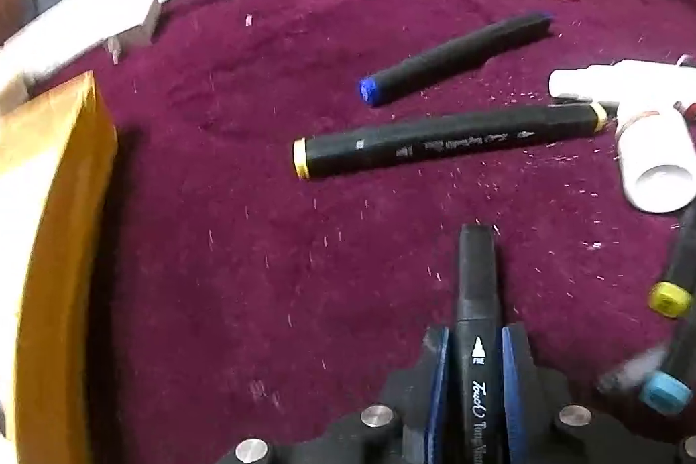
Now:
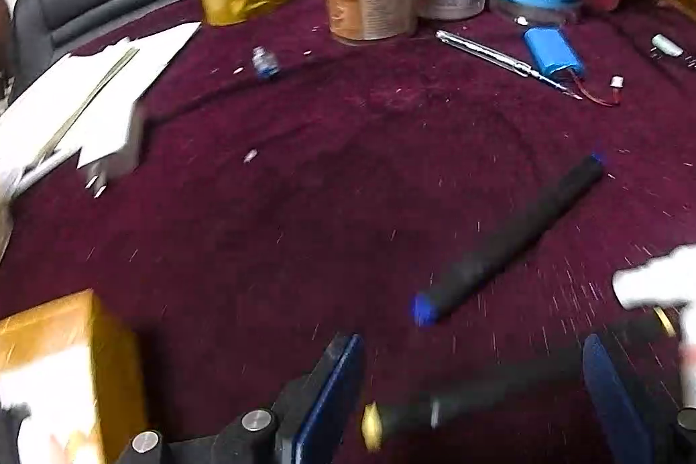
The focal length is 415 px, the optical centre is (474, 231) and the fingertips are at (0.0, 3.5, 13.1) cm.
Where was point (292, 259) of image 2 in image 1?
[270, 71]
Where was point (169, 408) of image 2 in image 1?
[131, 174]
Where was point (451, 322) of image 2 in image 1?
[393, 105]
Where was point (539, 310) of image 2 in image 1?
[477, 101]
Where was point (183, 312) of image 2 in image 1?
[168, 111]
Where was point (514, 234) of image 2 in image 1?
[458, 48]
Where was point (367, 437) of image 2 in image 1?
[296, 164]
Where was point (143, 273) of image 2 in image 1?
[140, 96]
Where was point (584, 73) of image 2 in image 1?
out of view
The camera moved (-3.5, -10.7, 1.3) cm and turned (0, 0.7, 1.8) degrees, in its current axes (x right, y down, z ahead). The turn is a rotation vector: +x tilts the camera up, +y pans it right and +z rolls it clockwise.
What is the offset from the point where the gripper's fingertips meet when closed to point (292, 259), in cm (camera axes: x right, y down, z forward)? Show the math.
Match in image 1: (270, 71)
Lens distortion: too large to triangulate
Depth ≈ 20.1 cm
Right of the camera ≈ -9.4 cm
Down from the camera ≈ 1.5 cm
From the fingertips = (right, down, depth) - fingertips = (-9.4, 1.5, 20.1) - (0.0, 3.5, 13.1) = (-9.4, -2.0, 7.0) cm
Between the fingers? no
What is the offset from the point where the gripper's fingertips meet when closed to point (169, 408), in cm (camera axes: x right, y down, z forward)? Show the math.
Match in image 1: (131, 174)
Lens distortion: too large to triangulate
Depth ≈ 14.3 cm
Right of the camera ≈ -14.4 cm
Down from the camera ≈ 8.3 cm
From the fingertips = (right, down, depth) - fingertips = (-14.4, 8.3, 14.3) - (0.0, 3.5, 13.1) = (-14.4, 4.8, 1.2) cm
Between the fingers? no
